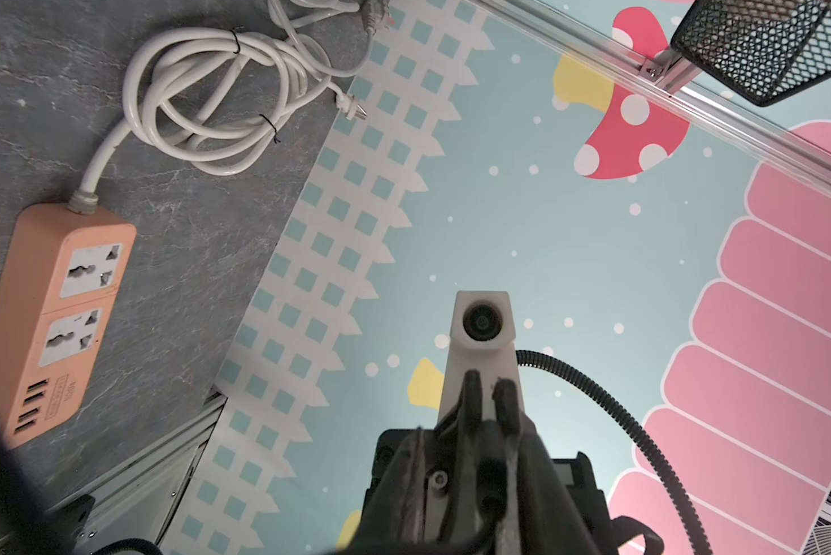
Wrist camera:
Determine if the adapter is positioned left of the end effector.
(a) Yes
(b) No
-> a
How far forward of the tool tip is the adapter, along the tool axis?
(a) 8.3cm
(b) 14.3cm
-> b
